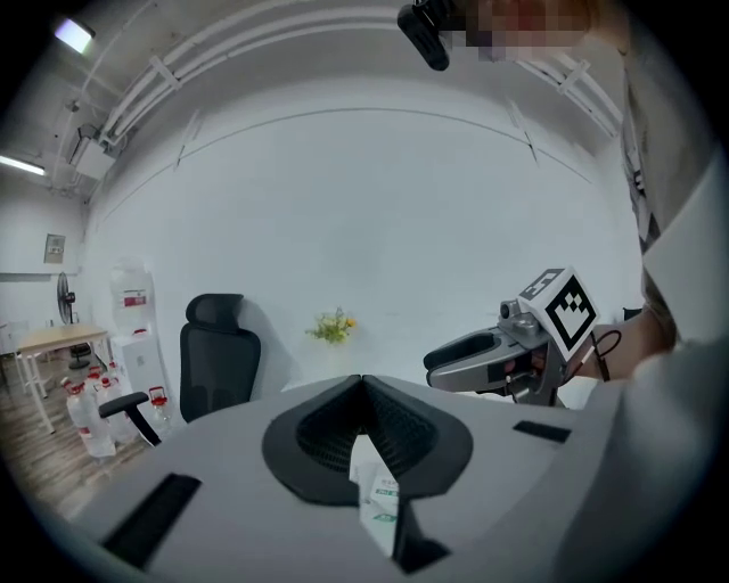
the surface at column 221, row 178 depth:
698 millimetres
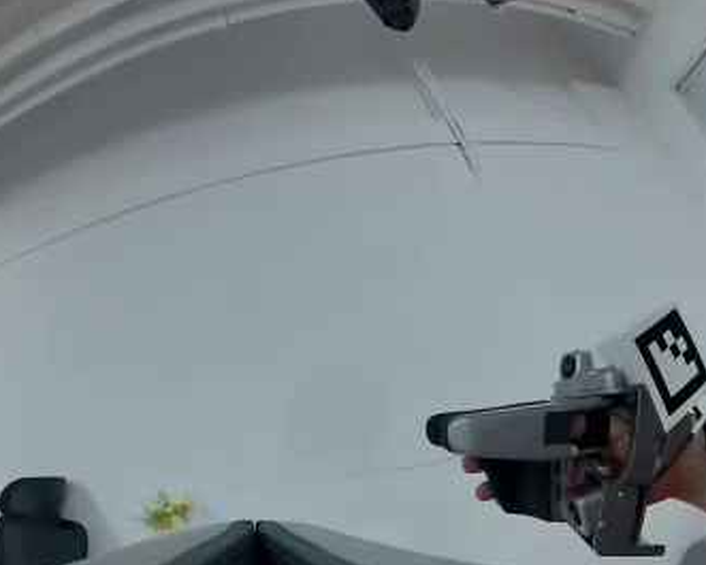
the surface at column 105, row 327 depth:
905 millimetres
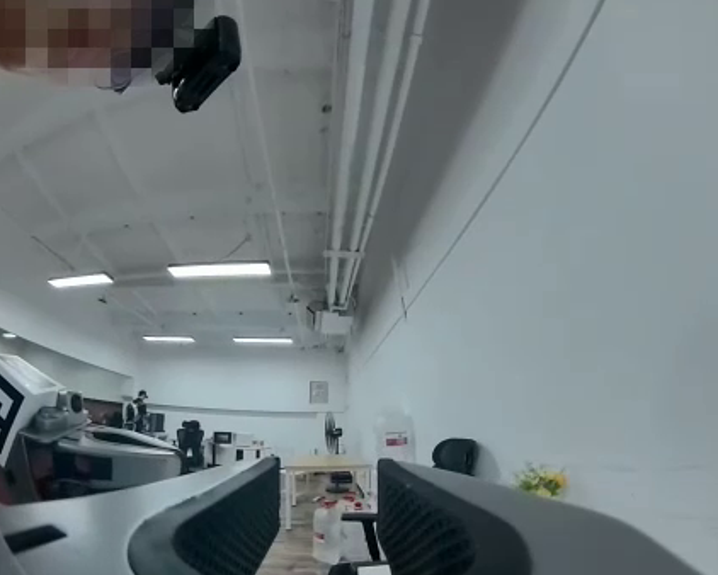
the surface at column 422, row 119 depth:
1782 millimetres
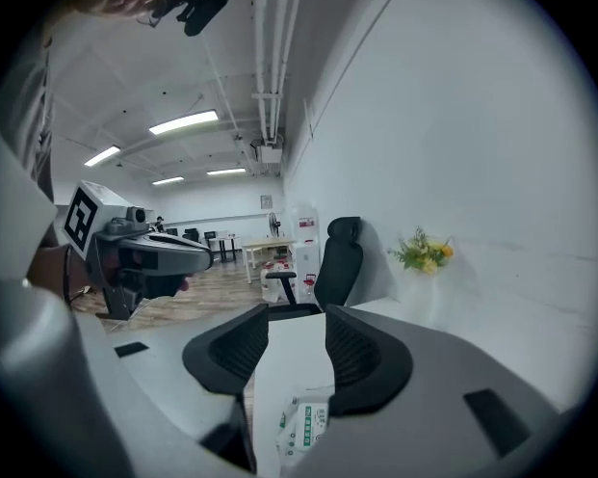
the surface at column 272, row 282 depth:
2156 millimetres
